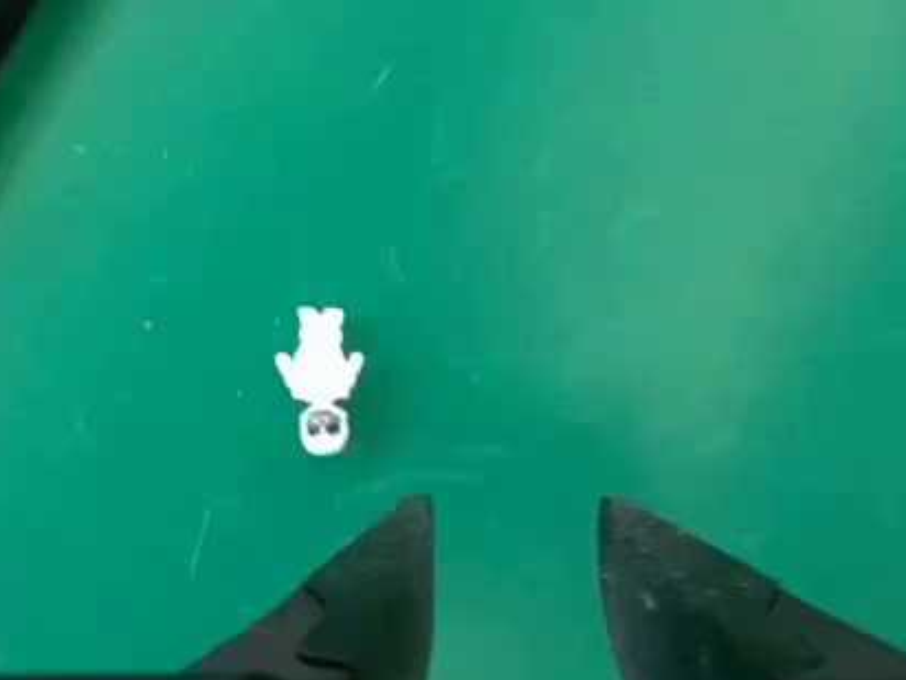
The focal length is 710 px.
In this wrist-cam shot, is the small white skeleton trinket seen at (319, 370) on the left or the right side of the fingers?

Left.

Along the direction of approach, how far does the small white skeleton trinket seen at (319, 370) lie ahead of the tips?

7.8 centimeters.

